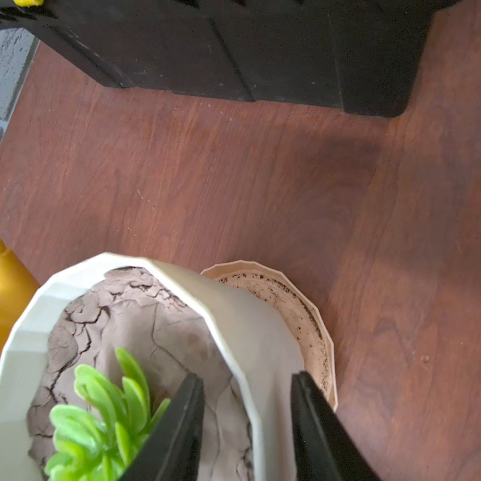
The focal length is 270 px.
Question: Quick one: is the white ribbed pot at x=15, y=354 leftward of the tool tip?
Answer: yep

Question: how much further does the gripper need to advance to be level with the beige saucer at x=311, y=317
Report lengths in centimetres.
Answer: 8.7 cm

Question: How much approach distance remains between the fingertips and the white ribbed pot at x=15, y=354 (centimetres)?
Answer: 2.8 cm

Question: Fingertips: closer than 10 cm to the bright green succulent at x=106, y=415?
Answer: yep

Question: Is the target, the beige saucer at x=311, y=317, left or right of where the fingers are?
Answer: right

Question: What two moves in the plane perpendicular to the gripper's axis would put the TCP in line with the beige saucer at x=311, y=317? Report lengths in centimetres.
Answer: right by 4.3 cm, down by 4.7 cm

